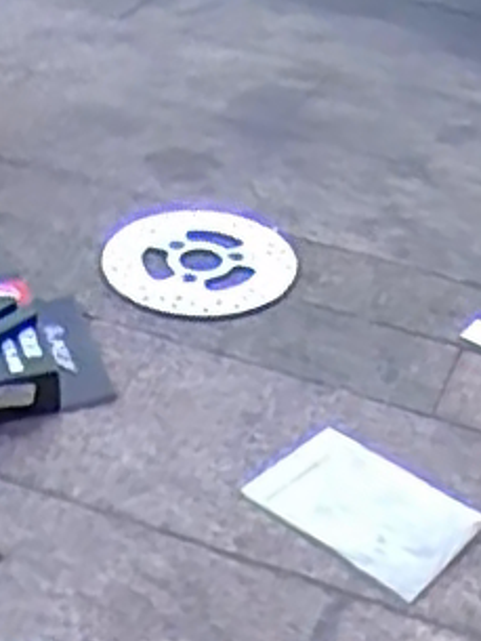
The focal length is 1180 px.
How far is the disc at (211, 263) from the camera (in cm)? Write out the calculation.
Edges: (99, 263), (299, 263)
Physical size ≈ 17.9 cm
Size in pixels = 299 - 99 = 200 px
Depth = focal length * physical size / size in pixels = 1180 * 17.9 / 200 = 105.6 cm
